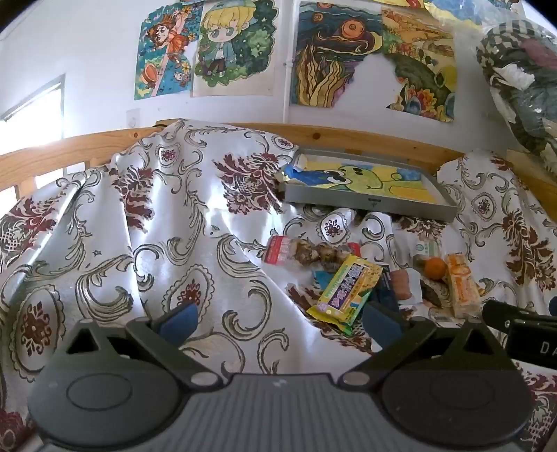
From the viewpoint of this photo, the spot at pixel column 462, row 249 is 40.2cm away.
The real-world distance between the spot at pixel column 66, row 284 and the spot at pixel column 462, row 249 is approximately 58.1cm.
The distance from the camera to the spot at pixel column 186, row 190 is 39.3cm.
